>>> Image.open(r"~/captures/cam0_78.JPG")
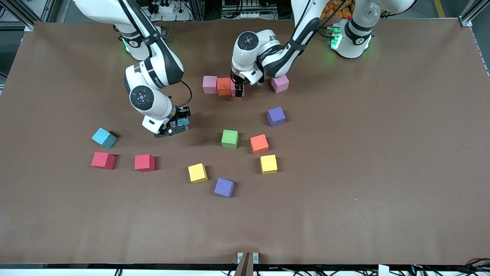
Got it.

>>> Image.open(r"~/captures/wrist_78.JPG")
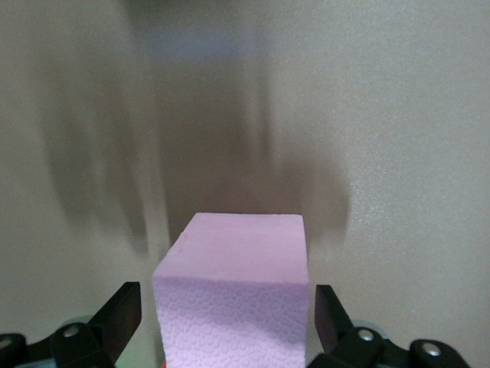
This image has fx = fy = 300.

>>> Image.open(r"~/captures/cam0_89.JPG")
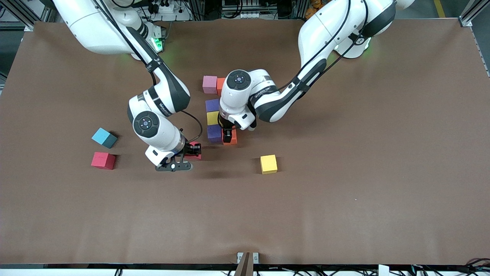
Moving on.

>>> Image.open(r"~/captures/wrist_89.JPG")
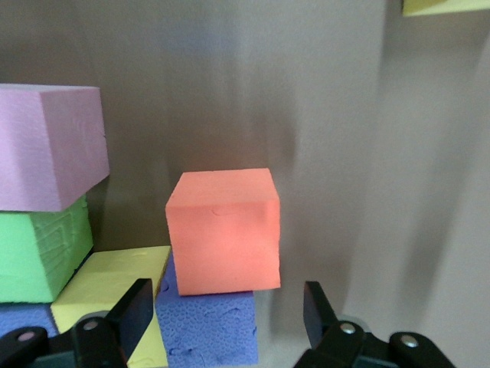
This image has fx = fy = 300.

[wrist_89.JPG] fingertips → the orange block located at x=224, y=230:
1.6 inches
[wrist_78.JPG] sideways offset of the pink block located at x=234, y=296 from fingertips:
Right 0.2 inches
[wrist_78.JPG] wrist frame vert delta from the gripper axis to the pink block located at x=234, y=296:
Up 1.1 inches
